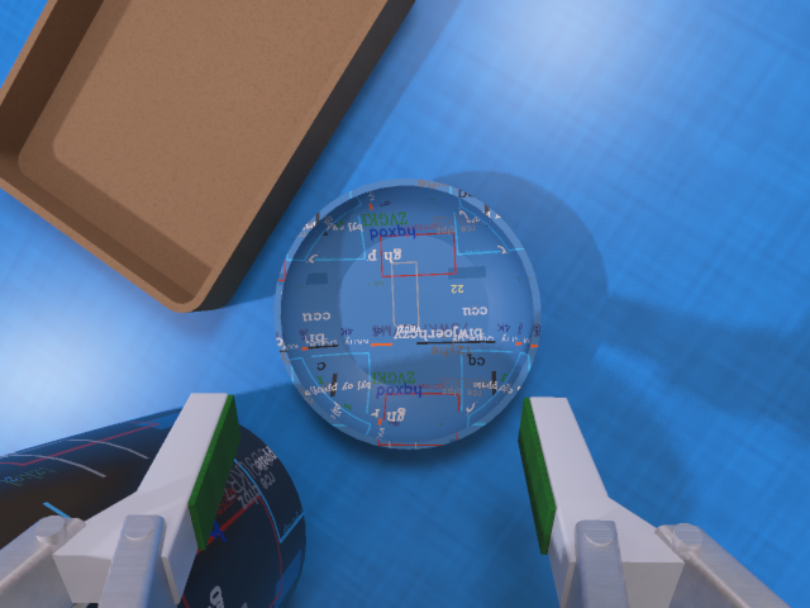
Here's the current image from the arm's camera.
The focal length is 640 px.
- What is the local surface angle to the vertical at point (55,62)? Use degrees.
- 0 deg.
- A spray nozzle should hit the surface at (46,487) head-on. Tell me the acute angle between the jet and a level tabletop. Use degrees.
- 2 deg.
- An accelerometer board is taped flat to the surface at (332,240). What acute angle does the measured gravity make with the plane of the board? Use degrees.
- 46 deg.
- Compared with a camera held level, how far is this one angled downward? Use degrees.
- 80 deg.
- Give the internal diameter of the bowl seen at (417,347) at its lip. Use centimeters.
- 8 cm.
